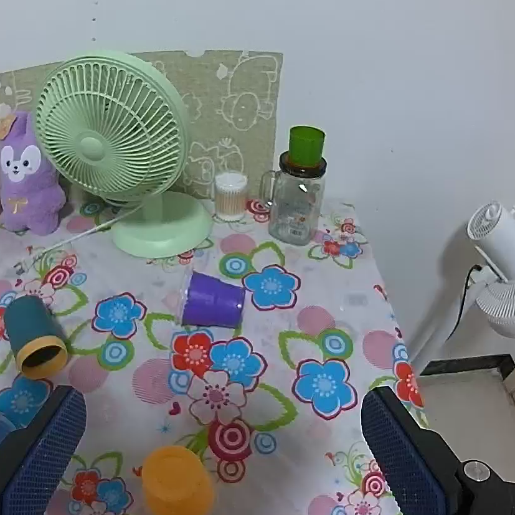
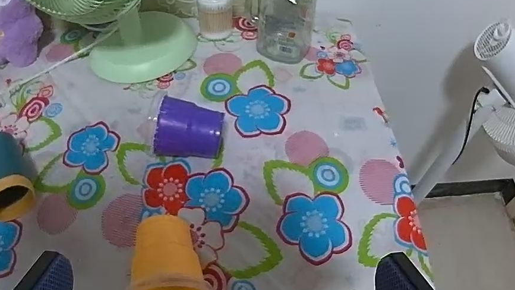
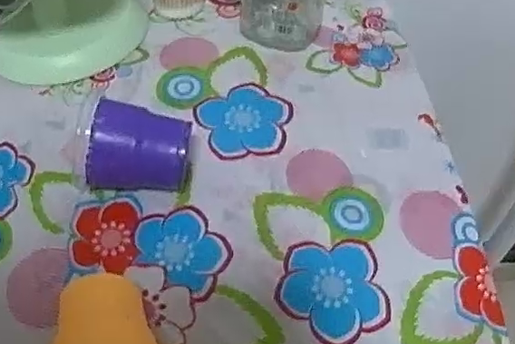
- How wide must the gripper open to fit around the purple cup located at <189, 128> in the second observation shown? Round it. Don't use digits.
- Seven centimetres.
